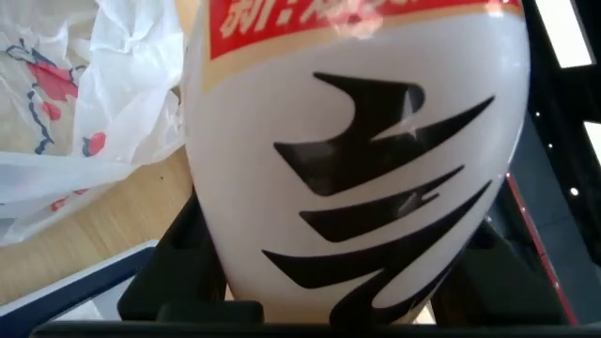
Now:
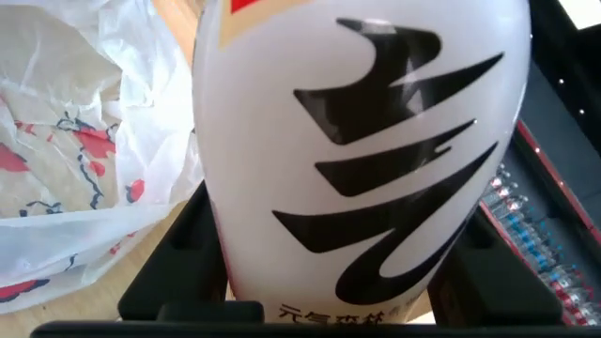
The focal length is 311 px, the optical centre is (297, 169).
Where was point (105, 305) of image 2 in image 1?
[34, 270]
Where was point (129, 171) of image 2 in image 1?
[90, 121]
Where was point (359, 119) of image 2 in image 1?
moved
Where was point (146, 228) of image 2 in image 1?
[100, 187]
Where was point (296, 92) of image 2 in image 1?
moved
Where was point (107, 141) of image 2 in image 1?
[69, 83]
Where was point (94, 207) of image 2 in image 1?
[39, 153]
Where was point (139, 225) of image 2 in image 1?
[91, 183]
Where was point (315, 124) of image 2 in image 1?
moved
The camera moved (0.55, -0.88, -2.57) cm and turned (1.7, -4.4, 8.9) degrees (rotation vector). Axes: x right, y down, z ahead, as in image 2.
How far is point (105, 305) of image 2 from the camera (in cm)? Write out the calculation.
Match in image 1: (34, 270)
Lens distortion: small
Corrected for the turn = (34, 270) rotated by (-1.7, 4.4, -8.9) degrees = (88, 310)
Parallax in x = 88 - 105 = -17 px
Pixels from centre = 88 - 297 = -209 px
Depth = (focal length * move right - pixels from centre * move ahead) / parallax = (311 * 0.55 - (-209) * (-2.57)) / (-17) = (171.05 - 537.13) / (-17) = -366.08 / (-17) = 21.5 cm
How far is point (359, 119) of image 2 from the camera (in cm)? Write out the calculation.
Match in image 1: it moved, so can't triangulate
Estimated depth ~ 5.1 cm
